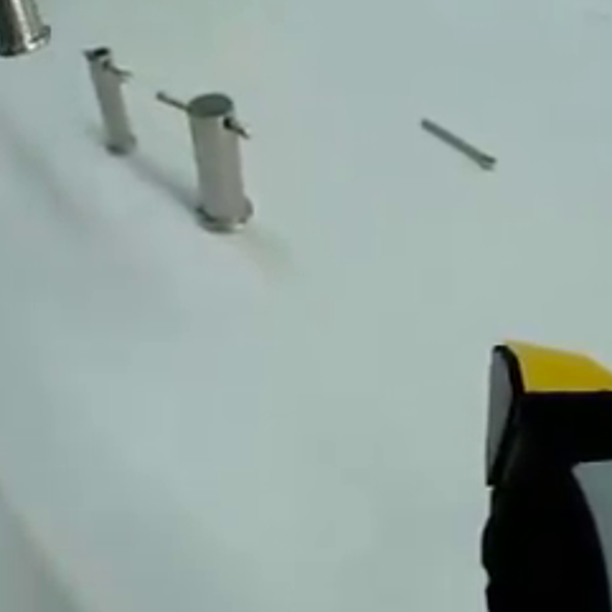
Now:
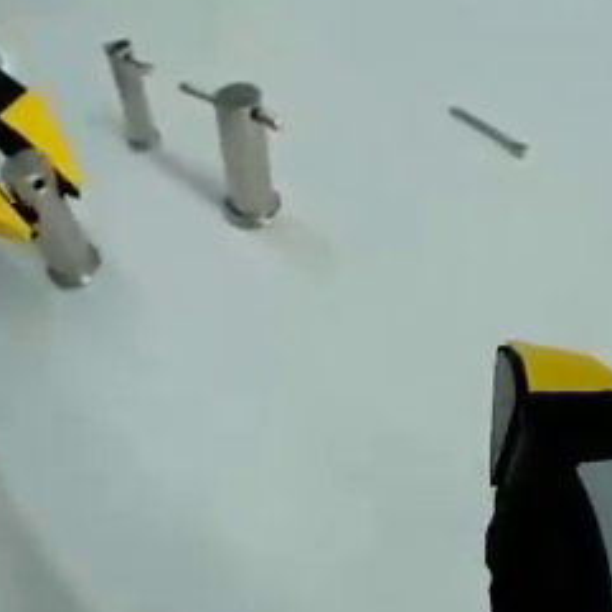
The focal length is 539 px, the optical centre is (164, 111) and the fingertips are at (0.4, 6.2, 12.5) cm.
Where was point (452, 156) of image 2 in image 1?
[422, 168]
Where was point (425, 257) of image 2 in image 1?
[393, 266]
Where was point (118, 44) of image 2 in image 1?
[98, 51]
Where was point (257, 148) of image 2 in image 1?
[230, 156]
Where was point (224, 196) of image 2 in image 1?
[197, 202]
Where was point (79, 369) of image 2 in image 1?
[63, 368]
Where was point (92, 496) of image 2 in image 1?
[73, 489]
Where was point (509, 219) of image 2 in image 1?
[477, 230]
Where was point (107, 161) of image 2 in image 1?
[85, 164]
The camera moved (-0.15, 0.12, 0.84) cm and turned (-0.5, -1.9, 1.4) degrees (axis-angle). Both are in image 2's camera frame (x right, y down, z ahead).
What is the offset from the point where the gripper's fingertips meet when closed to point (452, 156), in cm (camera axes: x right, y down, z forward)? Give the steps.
Same point in image 1: (422, 168)
Lens distortion: too large to triangulate
Depth by eye ≈ 24.2 cm
Right of the camera ≈ 14.5 cm
Down from the camera ≈ 2.3 cm
Offset = (right, down, depth) - fingertips = (14.5, 2.3, 24.2) - (0.4, 6.2, 12.5) = (14.1, -3.9, 11.7) cm
Between the fingers? no
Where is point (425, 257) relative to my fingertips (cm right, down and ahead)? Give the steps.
Same point in image 1: (393, 266)
Lens distortion: too large to triangulate
Depth by eye ≈ 20.0 cm
Right of the camera ≈ 10.9 cm
Down from the camera ≈ 6.1 cm
Offset = (right, down, depth) - fingertips = (10.9, 6.1, 20.0) - (0.4, 6.2, 12.5) = (10.5, -0.1, 7.5) cm
Between the fingers? no
